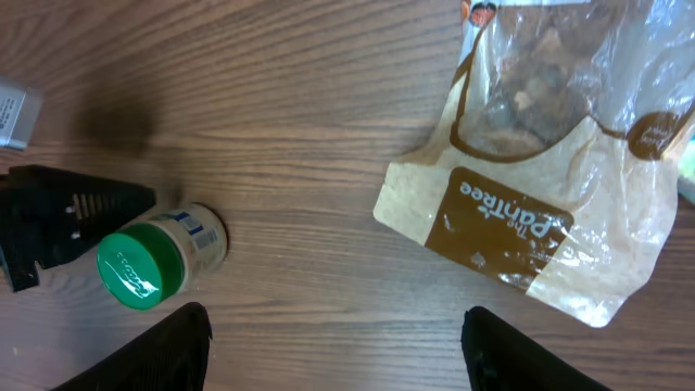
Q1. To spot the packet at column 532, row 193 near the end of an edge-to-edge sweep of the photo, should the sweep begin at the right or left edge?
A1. left

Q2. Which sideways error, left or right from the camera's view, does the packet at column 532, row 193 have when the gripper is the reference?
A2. right

